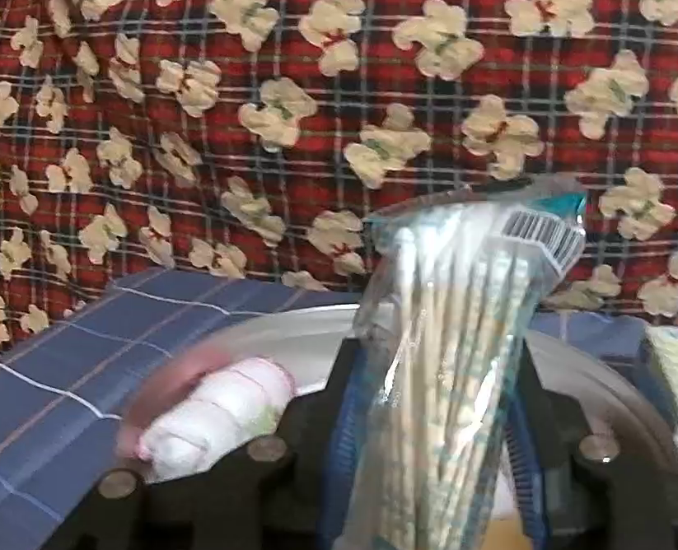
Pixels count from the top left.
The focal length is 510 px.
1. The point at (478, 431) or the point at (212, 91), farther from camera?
I'd go with the point at (212, 91).
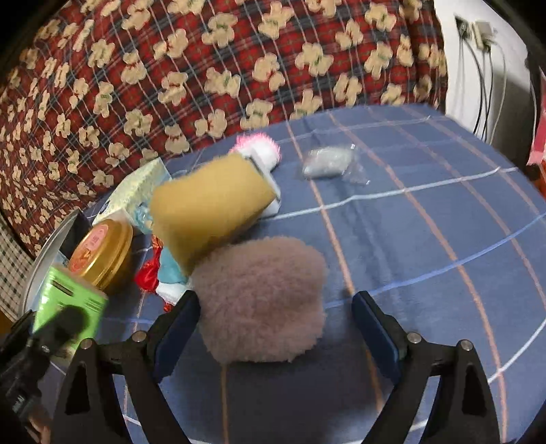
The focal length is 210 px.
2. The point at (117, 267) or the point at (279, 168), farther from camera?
I'd go with the point at (279, 168).
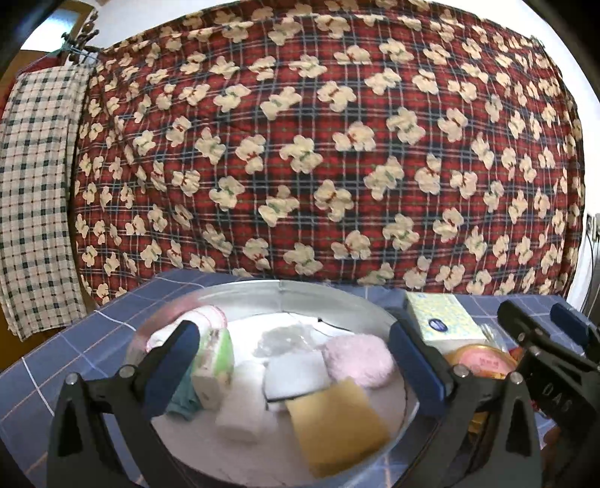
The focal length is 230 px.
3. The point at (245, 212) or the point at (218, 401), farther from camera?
I'd go with the point at (245, 212).
